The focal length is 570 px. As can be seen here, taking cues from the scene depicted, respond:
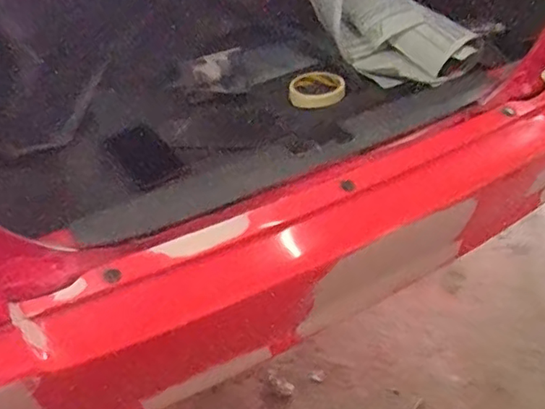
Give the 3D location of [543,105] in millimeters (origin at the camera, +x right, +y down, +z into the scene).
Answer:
(422, -153, 879)

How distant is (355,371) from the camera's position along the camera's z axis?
147.5 cm

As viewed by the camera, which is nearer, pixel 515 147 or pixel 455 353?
pixel 515 147

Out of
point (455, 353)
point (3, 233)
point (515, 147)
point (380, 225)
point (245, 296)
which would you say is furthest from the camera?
point (455, 353)

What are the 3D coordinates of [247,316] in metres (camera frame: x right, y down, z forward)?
(-0.030, 0.134, 0.679)

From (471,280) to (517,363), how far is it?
25.4cm

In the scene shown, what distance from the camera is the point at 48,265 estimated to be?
0.607m

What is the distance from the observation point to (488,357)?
149.8cm

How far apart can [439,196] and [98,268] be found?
44.7 centimetres

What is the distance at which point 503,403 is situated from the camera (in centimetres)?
141.9

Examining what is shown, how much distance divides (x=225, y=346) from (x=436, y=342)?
3.178 ft

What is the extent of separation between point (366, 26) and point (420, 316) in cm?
84.1

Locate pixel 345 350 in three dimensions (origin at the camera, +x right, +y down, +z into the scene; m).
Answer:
(0.196, 0.393, 1.527)

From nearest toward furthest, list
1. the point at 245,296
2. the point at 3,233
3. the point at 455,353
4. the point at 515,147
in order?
the point at 3,233, the point at 245,296, the point at 515,147, the point at 455,353

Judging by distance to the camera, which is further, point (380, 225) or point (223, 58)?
point (223, 58)

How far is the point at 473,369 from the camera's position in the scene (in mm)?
1477

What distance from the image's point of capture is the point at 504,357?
1.500 metres

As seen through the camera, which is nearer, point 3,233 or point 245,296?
point 3,233

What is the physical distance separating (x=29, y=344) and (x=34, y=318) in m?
0.027

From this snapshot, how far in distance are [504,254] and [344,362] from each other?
601mm

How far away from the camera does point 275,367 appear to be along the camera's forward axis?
4.809ft

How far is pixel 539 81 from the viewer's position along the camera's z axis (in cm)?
88.7

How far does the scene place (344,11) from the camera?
107.4cm
